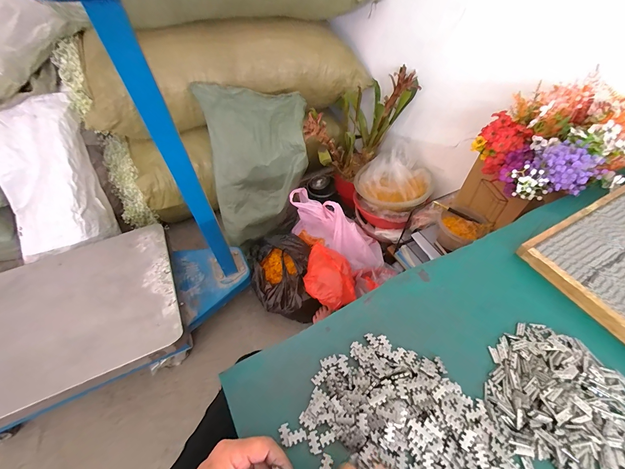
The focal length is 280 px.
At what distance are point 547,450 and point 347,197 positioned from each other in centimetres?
121.2

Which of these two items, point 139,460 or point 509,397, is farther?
point 139,460

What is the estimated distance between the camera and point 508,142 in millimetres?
655

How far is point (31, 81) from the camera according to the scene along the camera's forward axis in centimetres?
100.1

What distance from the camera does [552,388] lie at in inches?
13.49

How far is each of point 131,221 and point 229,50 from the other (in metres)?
0.839

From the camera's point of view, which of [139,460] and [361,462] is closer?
[361,462]

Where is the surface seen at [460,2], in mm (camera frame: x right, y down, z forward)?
(446, -700, 843)

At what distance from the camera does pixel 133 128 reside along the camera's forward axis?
1.054 m

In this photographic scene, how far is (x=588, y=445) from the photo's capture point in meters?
0.312

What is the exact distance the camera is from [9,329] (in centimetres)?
83.9

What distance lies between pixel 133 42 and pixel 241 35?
0.708 metres

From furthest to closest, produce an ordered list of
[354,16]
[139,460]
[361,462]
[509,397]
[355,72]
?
[355,72] → [354,16] → [139,460] → [509,397] → [361,462]

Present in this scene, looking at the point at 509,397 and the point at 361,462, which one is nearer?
the point at 361,462

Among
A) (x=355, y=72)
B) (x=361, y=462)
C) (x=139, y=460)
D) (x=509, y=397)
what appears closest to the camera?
(x=361, y=462)

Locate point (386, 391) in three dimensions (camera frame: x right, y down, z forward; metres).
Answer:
(0.090, 0.190, 0.337)

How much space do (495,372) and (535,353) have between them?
61mm

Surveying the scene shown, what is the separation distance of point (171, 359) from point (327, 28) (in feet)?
4.402

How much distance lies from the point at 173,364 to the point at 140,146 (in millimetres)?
883

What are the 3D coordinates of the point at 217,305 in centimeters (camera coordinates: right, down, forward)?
(-33.4, 25.0, 98.1)

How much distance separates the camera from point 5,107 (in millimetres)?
1087

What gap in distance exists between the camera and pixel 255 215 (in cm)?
110.9

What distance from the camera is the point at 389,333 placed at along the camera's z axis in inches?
15.84
